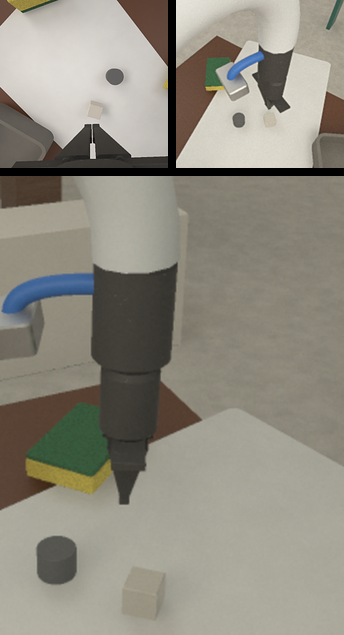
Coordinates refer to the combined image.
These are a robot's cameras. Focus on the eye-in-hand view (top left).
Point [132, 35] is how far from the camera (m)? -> 0.209
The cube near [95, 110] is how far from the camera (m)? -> 0.213
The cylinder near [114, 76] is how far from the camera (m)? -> 0.200
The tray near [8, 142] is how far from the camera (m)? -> 0.273
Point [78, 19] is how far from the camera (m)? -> 0.215
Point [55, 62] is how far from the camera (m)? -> 0.233
